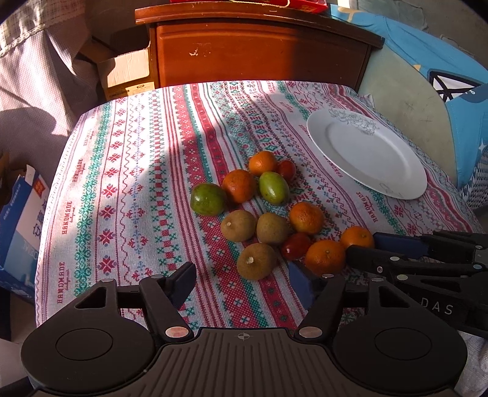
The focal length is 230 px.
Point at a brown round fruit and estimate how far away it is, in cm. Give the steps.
Pixel: (238, 226)
Edges: (220, 225), (256, 225)
Size in pixels = 256 - 220 = 36 px
Physical size ≈ 2.8 cm
Depth = focal length · physical size / size in pixels = 230 · 2.8 / 36 = 17.9 cm
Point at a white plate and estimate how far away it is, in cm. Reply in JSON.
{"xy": [368, 152], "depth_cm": 29.5}
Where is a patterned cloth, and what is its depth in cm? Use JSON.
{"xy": [119, 218], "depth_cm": 19.2}
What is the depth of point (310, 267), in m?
0.169
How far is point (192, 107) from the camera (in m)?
0.322
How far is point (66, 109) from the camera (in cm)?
33.6
